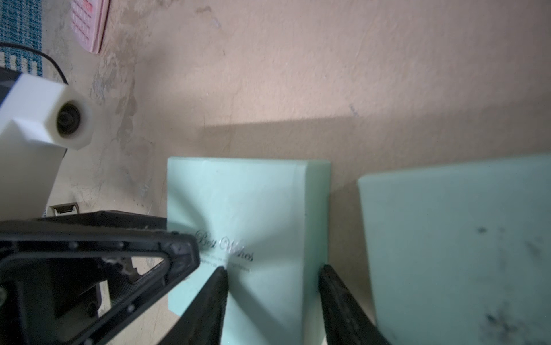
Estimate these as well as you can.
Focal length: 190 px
Gripper-to-box near (238, 209) alignment offset, please. [millimetres]
left by 17, then up by 31

What forward distance along the approach axis separates the fingertips from the box near (238, 209), in millimetres? Leave out the unit.
13

